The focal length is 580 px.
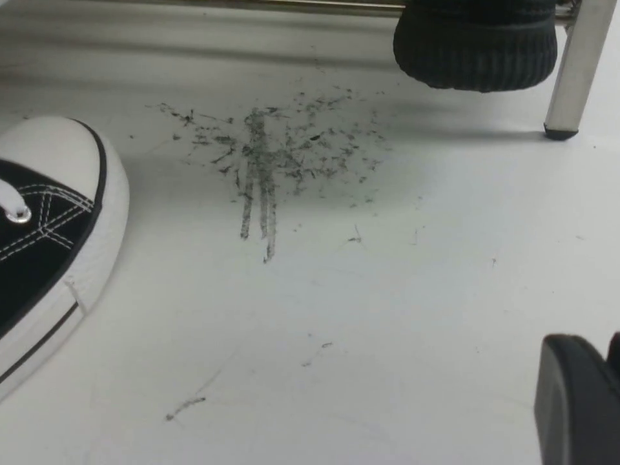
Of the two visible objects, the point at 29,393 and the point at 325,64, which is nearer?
the point at 29,393

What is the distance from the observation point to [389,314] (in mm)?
272

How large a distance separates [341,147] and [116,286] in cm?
16.2

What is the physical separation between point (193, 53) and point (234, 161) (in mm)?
153

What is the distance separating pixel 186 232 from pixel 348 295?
0.319 feet

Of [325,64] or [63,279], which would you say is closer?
[63,279]

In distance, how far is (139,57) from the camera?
0.47m

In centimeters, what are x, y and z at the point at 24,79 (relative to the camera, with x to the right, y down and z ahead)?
(-20.9, -11.2, 44.8)

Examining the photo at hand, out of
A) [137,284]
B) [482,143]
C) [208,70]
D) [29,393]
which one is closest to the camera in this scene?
[29,393]

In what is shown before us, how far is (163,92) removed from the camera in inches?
16.96

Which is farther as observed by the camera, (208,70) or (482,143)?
(208,70)

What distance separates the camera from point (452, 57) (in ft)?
0.92

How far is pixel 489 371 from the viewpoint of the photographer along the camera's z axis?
0.25m

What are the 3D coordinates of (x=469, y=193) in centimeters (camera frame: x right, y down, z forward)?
(9.3, -2.3, 33.6)

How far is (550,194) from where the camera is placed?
1.095 ft

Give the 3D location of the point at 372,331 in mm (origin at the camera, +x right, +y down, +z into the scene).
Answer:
(28, 45, 265)

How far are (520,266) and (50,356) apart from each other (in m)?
0.22

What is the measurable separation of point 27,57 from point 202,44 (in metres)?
0.13

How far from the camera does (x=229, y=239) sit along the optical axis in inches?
12.39

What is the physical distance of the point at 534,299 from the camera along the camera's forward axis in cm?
27.5

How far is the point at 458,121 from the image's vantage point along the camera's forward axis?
1.294 feet

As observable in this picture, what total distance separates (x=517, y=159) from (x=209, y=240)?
195mm

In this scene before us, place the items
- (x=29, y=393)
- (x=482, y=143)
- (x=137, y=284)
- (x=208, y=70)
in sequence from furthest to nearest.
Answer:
(x=208, y=70) → (x=482, y=143) → (x=137, y=284) → (x=29, y=393)
